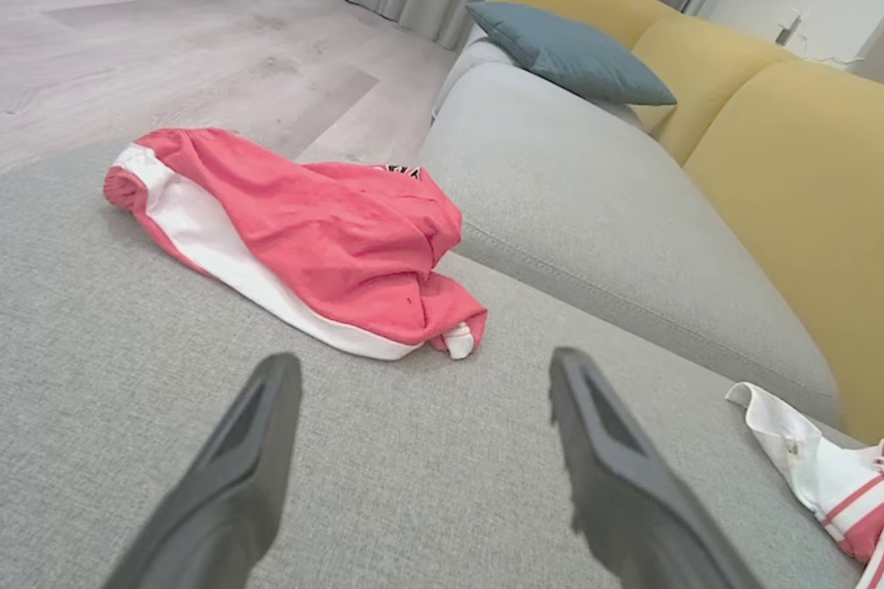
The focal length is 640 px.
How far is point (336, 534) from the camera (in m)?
0.24
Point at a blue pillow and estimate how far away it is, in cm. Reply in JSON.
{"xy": [563, 49], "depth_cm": 163.7}
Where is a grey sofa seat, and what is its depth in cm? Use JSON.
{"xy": [593, 223], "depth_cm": 74.3}
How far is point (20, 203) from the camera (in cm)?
34.1
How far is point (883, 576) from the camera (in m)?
0.32
